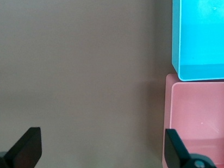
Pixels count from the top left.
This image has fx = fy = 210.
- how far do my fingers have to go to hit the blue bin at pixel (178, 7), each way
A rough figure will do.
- Right: 0.14 m; up: 0.13 m; forward: 0.29 m.
